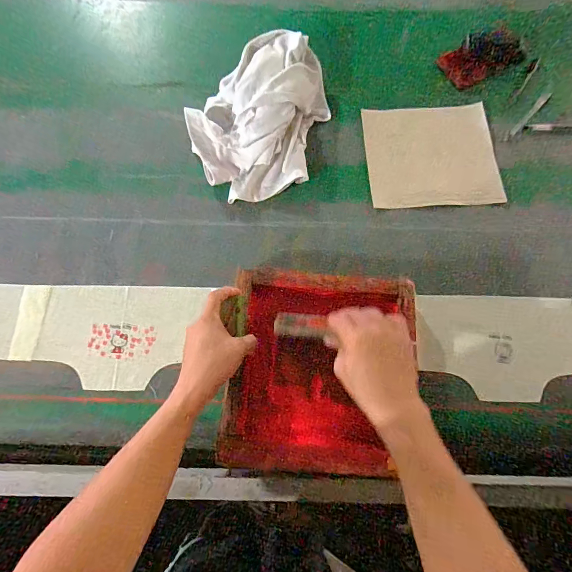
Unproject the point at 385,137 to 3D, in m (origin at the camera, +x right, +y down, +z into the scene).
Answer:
(0.171, -0.257, 0.644)

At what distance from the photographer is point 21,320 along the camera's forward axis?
547 mm

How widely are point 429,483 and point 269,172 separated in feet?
1.601

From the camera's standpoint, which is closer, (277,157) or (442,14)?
(277,157)

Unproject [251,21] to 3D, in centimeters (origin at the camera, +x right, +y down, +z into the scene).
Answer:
(-6.9, -53.2, 75.0)

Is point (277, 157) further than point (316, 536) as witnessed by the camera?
Yes

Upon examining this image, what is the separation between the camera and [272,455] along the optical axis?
501 mm

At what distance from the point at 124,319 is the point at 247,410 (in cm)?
22.7

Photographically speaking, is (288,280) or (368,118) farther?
(368,118)

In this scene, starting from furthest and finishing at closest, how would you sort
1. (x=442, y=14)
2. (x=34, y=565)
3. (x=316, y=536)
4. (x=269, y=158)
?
1. (x=442, y=14)
2. (x=269, y=158)
3. (x=316, y=536)
4. (x=34, y=565)

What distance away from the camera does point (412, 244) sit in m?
0.601

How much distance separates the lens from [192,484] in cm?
49.3

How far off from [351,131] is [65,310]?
1.814ft

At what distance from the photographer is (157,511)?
0.377m

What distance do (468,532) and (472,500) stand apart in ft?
0.092

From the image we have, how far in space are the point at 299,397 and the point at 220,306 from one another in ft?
0.561

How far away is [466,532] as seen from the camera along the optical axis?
351 millimetres

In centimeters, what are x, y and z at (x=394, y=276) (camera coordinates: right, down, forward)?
(15.5, -1.3, 53.2)

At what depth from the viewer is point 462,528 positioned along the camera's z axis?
353 mm

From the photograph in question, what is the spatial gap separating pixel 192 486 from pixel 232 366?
186 mm

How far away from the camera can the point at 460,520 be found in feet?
1.169

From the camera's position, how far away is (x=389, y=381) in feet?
1.276

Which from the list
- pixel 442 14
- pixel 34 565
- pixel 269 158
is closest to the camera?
pixel 34 565
